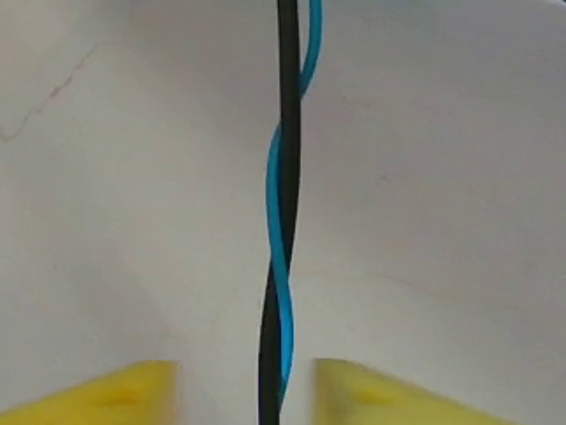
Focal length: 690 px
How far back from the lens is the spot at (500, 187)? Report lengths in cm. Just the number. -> 27.4
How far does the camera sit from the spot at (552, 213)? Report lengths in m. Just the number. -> 0.260
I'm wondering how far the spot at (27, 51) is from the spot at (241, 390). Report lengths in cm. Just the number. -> 31.0
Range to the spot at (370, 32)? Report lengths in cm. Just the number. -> 34.2
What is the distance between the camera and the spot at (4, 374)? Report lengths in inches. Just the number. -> 13.0
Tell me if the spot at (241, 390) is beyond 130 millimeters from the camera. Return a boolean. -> True
